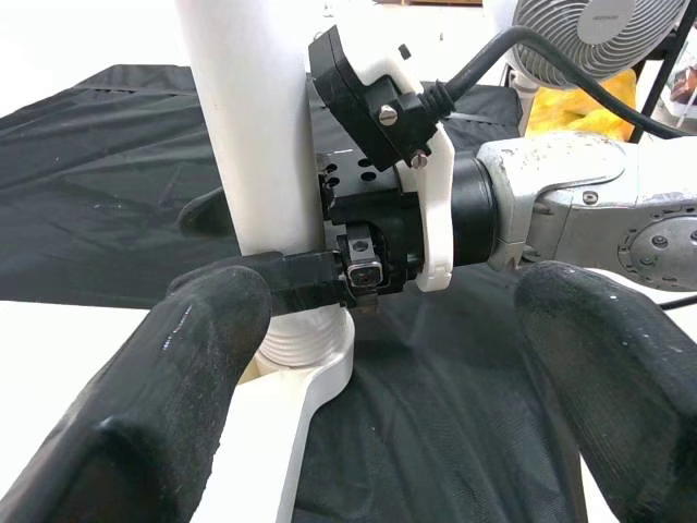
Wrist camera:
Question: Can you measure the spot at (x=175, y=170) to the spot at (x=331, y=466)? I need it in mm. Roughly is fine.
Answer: 336 mm

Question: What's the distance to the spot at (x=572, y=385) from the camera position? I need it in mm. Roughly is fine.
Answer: 81 mm

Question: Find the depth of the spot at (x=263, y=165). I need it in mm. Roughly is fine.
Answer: 153 mm

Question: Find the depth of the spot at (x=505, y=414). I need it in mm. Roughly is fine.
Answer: 239 mm

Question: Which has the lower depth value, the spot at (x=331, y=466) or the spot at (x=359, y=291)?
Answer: the spot at (x=359, y=291)

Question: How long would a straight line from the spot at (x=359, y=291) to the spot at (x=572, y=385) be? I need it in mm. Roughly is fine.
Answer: 97 mm

